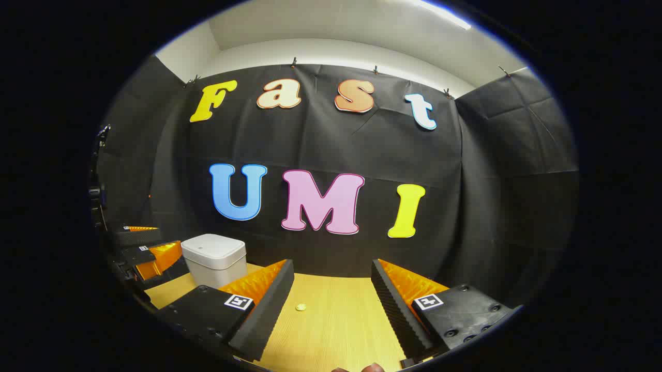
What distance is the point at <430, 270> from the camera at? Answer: The camera is 916 mm from the point at <430, 270>.
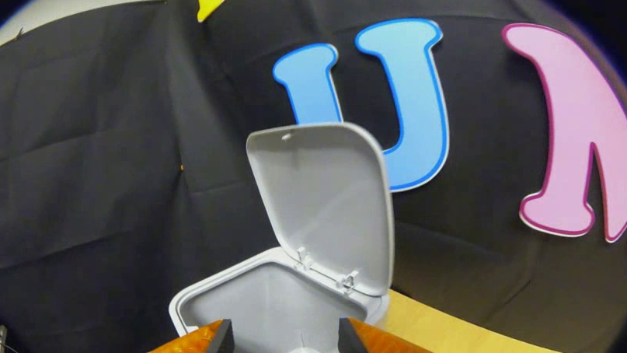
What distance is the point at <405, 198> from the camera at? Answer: The camera is 422 mm from the point at <405, 198>.
